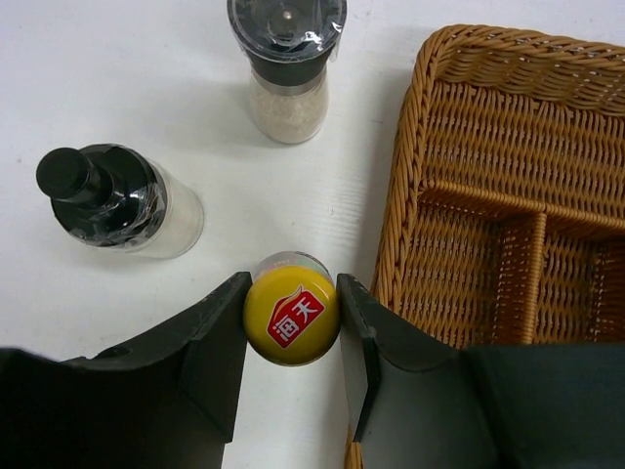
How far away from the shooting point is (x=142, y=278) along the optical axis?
30.9 centimetres

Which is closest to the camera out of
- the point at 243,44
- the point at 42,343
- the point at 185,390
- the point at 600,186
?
the point at 185,390

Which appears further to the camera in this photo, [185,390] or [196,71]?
[196,71]

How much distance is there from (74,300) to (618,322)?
427 mm

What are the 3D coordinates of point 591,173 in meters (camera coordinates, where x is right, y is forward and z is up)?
(0.247, 0.326, 0.057)

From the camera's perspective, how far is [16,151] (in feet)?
1.032

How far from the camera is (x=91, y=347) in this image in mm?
303

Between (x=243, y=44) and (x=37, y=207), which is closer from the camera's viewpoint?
(x=243, y=44)

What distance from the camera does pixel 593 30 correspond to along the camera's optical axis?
0.346 metres

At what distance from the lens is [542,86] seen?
31.1cm

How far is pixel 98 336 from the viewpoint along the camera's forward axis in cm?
30.4

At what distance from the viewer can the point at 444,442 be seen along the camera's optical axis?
43 millimetres

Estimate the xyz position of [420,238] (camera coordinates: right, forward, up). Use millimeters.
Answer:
(95, 314, 1)

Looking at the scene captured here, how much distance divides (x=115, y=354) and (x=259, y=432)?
0.265 metres

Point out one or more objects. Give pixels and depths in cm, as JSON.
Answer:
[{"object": "brown wicker divided tray", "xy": [508, 147], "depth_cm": 32.5}]

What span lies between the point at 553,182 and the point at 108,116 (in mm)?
383

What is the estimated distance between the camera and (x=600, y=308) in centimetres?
30.7

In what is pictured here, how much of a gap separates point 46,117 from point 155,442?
0.350 m
